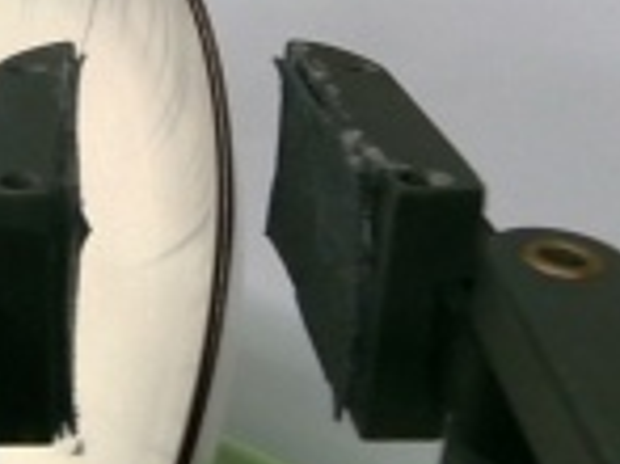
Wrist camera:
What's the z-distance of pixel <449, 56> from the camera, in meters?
approx. 0.263 m

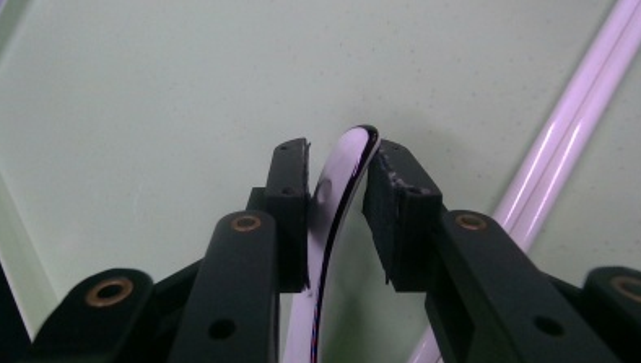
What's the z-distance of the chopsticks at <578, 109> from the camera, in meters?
approx. 0.094 m

